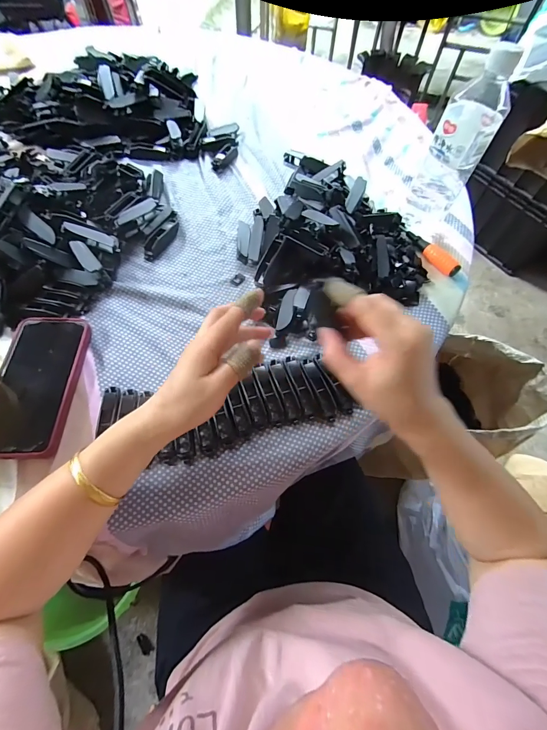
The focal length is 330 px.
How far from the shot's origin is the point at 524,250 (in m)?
1.639

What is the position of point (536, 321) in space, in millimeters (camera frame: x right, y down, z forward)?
(1212, -202, 1513)

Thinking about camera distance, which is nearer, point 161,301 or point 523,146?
point 161,301

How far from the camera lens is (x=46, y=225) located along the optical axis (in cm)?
41.6

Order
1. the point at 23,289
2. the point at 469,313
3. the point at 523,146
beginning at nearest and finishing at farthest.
the point at 23,289
the point at 523,146
the point at 469,313

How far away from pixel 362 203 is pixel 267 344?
0.268 metres

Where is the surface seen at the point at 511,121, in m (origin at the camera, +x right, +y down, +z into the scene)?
(1.040, -1.063, 1.433)

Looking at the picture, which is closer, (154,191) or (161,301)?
(161,301)

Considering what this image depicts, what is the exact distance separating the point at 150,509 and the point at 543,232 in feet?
6.697

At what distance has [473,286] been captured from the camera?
168.2cm

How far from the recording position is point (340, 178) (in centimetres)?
52.8

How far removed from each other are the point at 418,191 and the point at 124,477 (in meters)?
0.561

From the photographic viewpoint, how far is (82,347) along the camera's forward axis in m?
0.375

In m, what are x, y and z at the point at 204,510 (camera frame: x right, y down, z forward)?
(-0.066, 0.140, 0.315)

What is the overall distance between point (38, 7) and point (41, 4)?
31mm

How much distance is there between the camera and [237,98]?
69.4 cm

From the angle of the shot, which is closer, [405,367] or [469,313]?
[405,367]

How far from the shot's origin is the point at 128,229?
46.7cm

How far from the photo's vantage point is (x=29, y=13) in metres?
1.735

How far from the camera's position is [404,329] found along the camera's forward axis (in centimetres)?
23.5

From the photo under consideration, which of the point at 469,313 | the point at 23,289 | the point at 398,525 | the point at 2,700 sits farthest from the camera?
the point at 469,313

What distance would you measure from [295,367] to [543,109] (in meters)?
1.781

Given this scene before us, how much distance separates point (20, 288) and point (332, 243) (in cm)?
39.0
